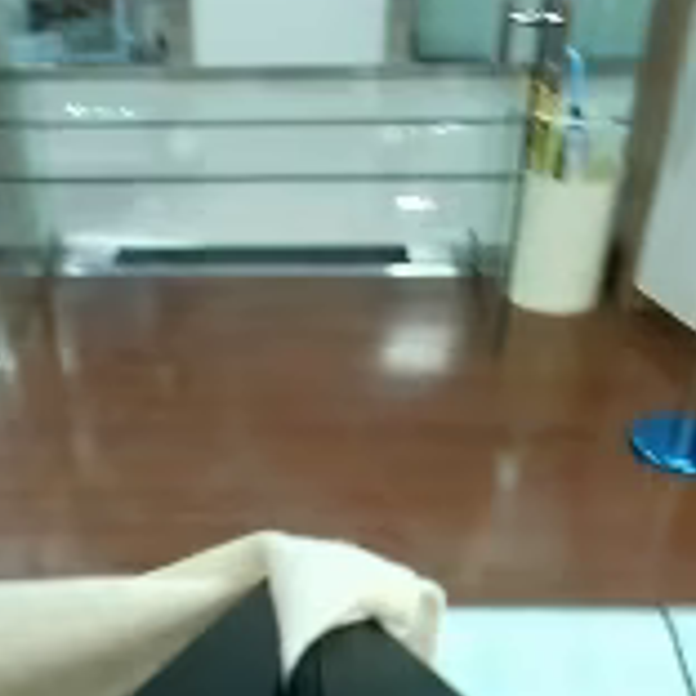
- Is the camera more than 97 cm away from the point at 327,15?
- yes
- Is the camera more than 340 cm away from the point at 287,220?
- no
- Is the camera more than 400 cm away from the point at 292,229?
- no
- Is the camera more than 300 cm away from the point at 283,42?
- no
